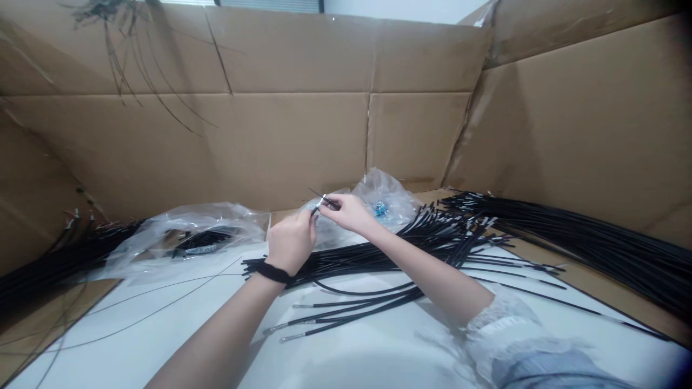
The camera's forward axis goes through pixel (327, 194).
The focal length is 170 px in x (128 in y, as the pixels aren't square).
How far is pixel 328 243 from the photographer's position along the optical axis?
0.406 m

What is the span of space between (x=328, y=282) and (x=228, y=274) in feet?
0.710

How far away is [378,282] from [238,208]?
15.72 inches

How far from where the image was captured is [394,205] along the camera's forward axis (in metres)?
0.518

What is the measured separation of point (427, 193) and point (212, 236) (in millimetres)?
774

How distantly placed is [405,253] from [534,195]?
21.59 inches

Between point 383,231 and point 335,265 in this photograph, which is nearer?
point 383,231

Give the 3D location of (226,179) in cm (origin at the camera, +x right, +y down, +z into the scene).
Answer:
(-30.4, -5.9, 51.3)

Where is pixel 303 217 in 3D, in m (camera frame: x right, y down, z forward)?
(-0.037, 0.047, 0.253)

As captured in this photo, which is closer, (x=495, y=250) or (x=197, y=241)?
(x=495, y=250)

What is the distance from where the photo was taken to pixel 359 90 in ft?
1.522

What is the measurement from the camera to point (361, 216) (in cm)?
25.0

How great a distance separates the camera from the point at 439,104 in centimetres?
53.4

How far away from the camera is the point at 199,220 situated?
358 mm

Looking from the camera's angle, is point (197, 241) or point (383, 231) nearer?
point (383, 231)

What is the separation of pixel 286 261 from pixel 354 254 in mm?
171

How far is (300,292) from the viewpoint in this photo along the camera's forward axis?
30.6 centimetres

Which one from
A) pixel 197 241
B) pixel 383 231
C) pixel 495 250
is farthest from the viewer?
pixel 197 241

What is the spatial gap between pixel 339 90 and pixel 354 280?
0.599m

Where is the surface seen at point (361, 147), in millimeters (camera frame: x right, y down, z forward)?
(110, -199, 556)

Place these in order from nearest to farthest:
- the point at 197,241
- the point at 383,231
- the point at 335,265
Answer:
the point at 383,231 → the point at 335,265 → the point at 197,241

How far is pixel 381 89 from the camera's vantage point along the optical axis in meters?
0.472

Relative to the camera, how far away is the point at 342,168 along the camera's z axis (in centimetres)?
58.5
